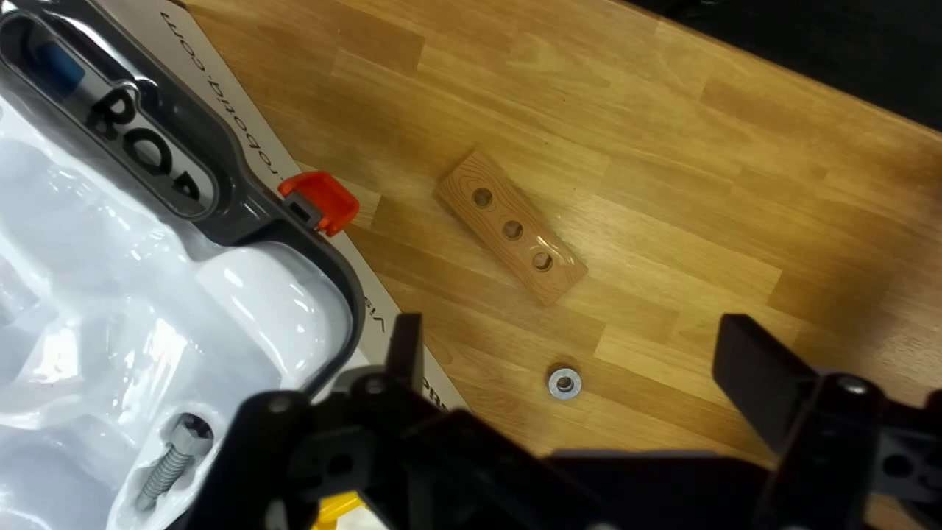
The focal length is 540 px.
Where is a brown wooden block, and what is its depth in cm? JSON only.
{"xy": [475, 190], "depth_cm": 37.0}
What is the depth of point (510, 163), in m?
0.371
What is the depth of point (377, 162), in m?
0.377
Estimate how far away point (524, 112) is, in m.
0.364
